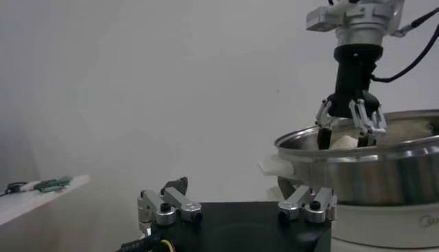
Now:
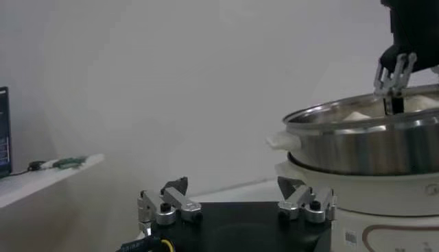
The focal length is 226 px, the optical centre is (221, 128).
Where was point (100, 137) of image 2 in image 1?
[87, 156]
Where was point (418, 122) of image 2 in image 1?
[409, 152]
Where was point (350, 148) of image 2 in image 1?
[343, 177]
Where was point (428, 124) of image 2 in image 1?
[419, 155]
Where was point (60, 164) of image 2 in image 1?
[42, 187]
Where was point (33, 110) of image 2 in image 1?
[17, 128]
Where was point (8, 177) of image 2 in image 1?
out of view
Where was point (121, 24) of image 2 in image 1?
[113, 43]
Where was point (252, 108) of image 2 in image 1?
[244, 128]
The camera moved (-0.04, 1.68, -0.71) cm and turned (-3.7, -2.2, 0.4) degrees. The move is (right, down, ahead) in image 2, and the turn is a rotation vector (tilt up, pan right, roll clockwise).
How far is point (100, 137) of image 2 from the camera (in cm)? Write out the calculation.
Match in image 1: (87, 156)
Lens distortion: small
With the camera's turn undone = (87, 156) rotated by (3.7, 2.2, -0.4) degrees = (99, 142)
Disparity in y = 142 - 137 = 5 px, too small to triangulate
Depth ≈ 73.4 cm
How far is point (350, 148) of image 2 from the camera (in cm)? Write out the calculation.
Match in image 1: (343, 177)
Lens distortion: small
With the camera's turn undone = (343, 177) rotated by (3.7, 2.2, -0.4) degrees = (353, 162)
Disparity in y = 162 - 148 = 14 px
Pixels from centre = 162 - 128 = 34 px
Depth = (focal length × move down - pixels from centre × move ahead) / disparity = (226 × 1.68 - 34 × (-0.71)) / 14 = (379.68 - (-24.14)) / 14 = 403.82 / 14 = 28.8 cm
